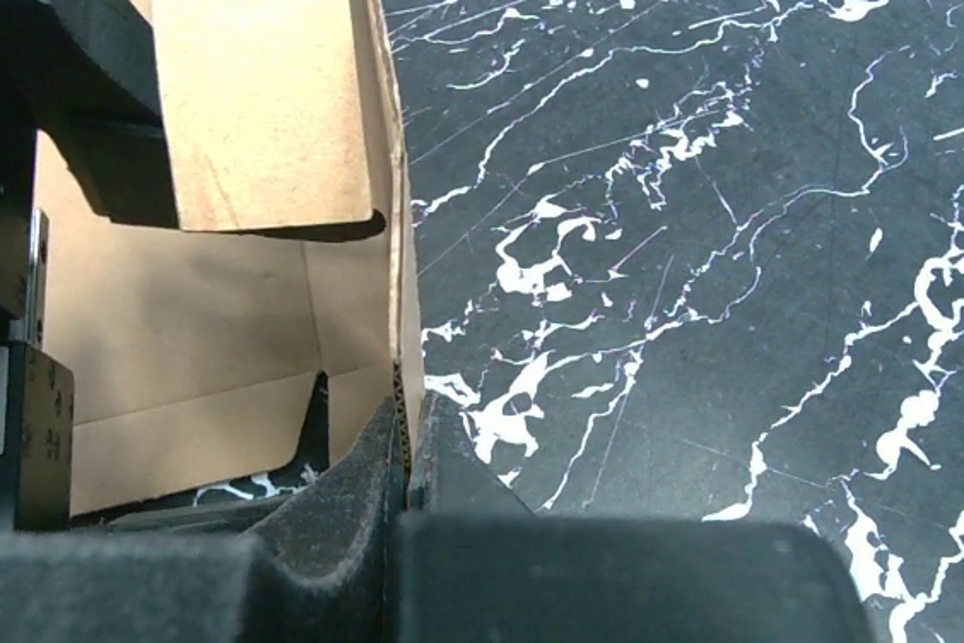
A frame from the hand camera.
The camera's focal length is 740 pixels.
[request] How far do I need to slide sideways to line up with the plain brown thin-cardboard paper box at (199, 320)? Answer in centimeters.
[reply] Best guess: 7.3cm to the left.
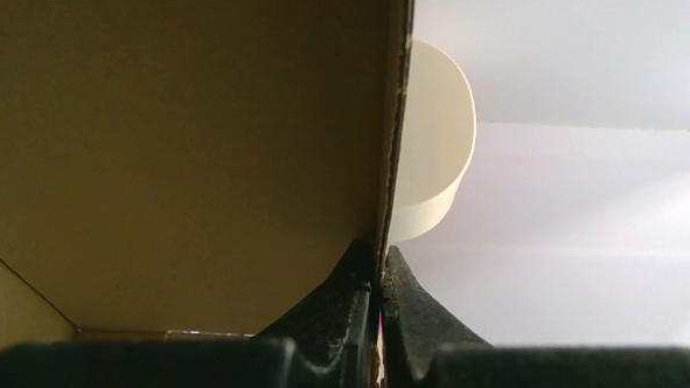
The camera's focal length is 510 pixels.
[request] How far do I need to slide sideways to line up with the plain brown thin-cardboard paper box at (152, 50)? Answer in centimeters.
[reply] Best guess: 4.4cm to the left.
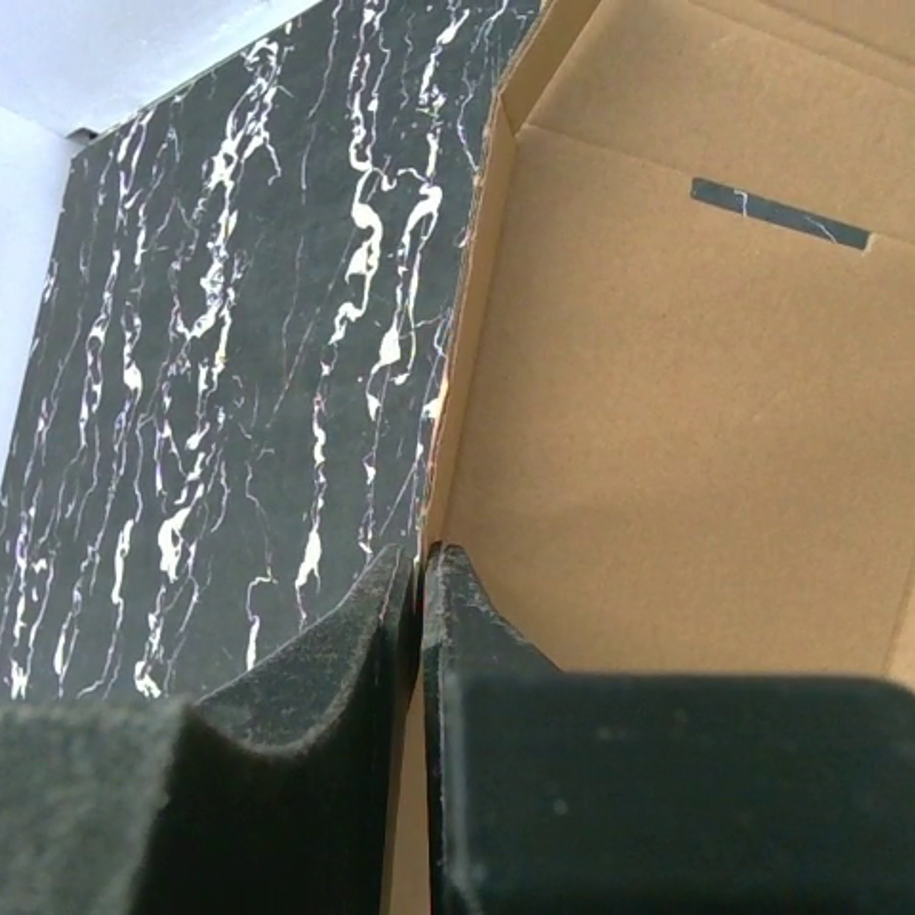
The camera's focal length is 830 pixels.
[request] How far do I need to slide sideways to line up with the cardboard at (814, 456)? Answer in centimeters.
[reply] Best guess: 9.5cm to the right.
